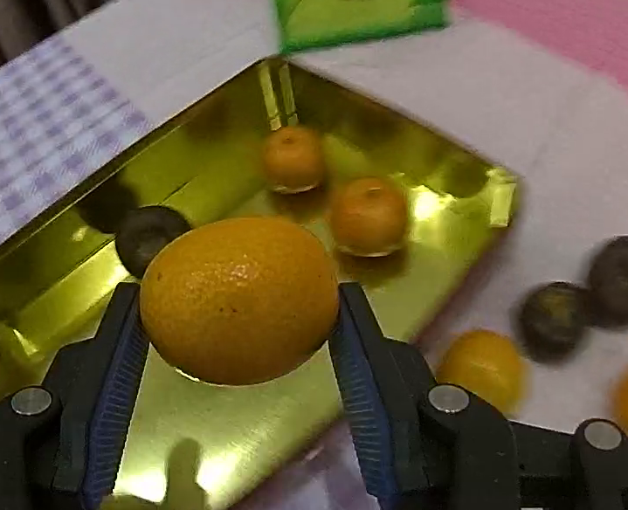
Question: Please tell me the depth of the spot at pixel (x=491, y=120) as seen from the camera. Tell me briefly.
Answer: 31.8 cm from the camera.

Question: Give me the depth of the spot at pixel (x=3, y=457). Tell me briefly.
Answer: Close to 6.3 cm.

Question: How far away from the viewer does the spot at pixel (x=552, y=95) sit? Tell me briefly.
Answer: It's 32.4 cm away.

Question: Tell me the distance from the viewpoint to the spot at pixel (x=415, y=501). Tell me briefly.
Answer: 7.3 cm from the camera.

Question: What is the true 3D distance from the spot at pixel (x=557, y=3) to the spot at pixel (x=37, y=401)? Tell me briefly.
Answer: I'd say 45.5 cm.

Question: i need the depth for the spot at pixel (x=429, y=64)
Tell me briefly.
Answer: I'd estimate 35.5 cm.

